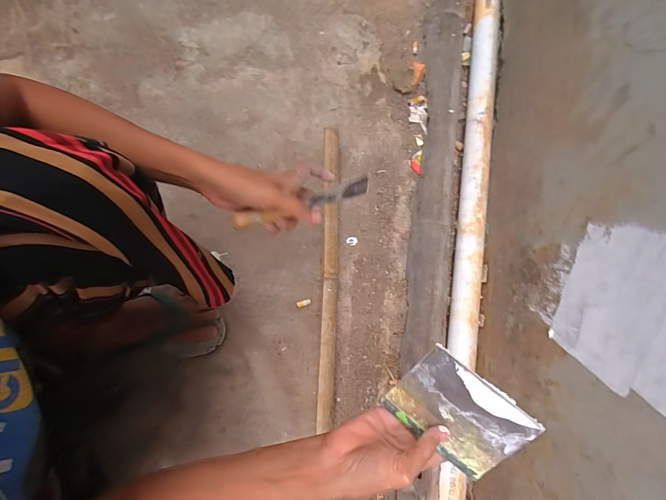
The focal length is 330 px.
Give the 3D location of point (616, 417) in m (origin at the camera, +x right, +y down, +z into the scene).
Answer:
(0.266, 0.157, 0.313)

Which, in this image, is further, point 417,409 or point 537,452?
point 537,452

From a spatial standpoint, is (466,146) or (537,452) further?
(466,146)

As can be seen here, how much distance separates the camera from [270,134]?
67.0cm

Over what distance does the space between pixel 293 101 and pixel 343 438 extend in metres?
0.613

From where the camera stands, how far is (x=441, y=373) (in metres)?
0.310

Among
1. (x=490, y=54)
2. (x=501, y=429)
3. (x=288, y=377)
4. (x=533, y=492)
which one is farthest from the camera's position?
(x=490, y=54)

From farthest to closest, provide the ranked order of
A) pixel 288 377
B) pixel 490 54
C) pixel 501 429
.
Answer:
pixel 490 54 > pixel 288 377 > pixel 501 429

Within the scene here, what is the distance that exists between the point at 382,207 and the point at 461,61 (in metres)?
0.359

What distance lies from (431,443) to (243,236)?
0.450 m

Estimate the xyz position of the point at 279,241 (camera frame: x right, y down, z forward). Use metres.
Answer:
(-0.101, -0.015, 0.623)

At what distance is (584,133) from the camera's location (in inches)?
16.54

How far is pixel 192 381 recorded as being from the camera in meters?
0.573

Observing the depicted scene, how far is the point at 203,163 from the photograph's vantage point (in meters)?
0.339

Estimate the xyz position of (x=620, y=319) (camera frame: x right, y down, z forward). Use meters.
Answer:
(0.278, 0.067, 0.322)

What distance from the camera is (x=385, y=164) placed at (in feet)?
2.180

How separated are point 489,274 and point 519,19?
0.489 meters

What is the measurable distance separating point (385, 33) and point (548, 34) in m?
0.328

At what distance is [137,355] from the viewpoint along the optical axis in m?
0.537

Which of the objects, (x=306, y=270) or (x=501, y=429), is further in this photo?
(x=306, y=270)

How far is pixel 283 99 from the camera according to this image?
0.679m

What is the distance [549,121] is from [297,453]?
1.803 feet

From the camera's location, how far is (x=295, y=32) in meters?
0.706
